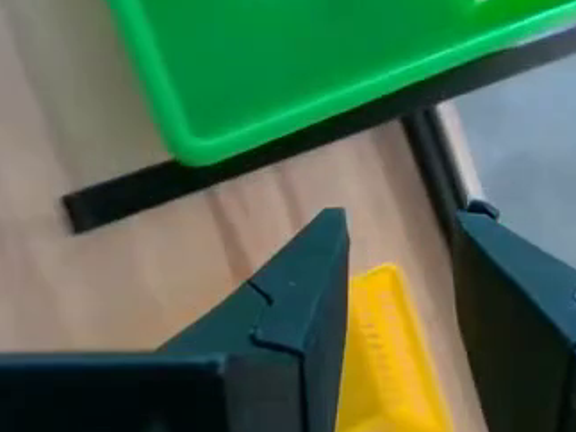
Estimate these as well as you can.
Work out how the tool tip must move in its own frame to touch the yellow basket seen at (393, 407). right 1.6 cm, then down 22.8 cm, then forward 17.7 cm
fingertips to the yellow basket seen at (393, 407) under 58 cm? yes
